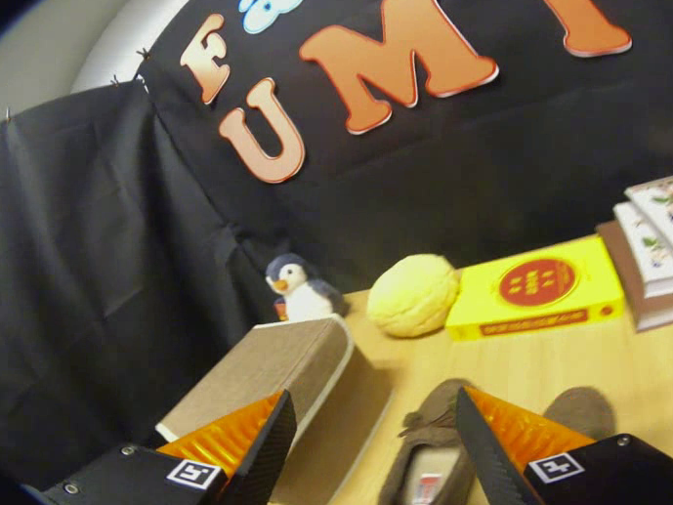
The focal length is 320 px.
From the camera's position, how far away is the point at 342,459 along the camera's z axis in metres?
0.31

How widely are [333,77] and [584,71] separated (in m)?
0.53

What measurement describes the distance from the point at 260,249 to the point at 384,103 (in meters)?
0.72

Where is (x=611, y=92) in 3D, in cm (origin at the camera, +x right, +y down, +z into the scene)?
(49.3, -35.9, 34.8)

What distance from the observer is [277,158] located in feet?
2.77

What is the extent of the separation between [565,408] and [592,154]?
0.54 metres

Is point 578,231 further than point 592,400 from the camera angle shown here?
Yes

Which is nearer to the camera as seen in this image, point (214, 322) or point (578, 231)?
point (578, 231)

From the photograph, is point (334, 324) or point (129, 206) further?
point (129, 206)

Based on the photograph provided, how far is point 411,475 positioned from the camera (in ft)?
0.76

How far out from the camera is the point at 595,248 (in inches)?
14.92

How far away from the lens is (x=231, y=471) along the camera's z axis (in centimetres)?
7.5

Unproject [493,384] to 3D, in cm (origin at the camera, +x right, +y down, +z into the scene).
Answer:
(18.6, 18.3, 32.2)

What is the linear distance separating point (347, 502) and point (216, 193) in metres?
1.09

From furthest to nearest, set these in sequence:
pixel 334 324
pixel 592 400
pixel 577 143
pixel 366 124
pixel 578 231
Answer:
pixel 366 124, pixel 578 231, pixel 577 143, pixel 334 324, pixel 592 400

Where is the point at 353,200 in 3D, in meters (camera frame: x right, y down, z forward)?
(0.040, -0.149, 0.794)

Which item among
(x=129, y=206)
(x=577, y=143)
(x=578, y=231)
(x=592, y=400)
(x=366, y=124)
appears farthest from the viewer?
(x=129, y=206)

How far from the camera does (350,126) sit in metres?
0.67

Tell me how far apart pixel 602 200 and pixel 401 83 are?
489mm

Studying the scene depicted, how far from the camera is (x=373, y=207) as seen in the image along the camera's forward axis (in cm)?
77.3

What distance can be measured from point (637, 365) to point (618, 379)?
0.102ft

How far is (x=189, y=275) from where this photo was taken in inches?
41.67

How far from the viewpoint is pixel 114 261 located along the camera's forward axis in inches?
34.15
